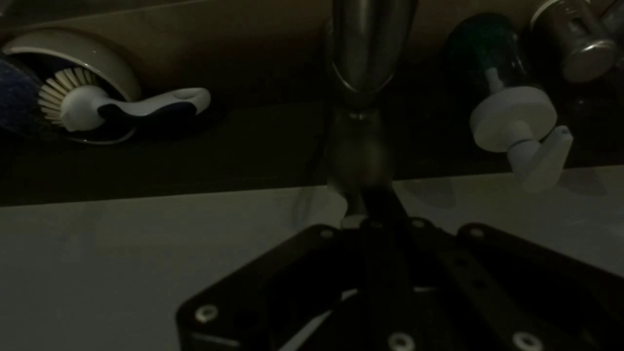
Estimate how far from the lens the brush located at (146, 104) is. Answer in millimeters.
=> 352 millimeters.
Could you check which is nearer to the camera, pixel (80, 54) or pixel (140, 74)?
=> Pixel (80, 54), it seems.
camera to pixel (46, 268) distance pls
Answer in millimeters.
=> 376 millimeters from the camera.
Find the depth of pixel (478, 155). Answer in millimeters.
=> Depth: 345 millimeters.
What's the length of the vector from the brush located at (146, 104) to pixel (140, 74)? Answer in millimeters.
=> Approximately 56 millimeters.
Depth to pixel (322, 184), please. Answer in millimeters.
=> About 371 millimeters from the camera.
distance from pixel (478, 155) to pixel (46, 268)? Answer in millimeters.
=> Estimated: 456 millimeters.
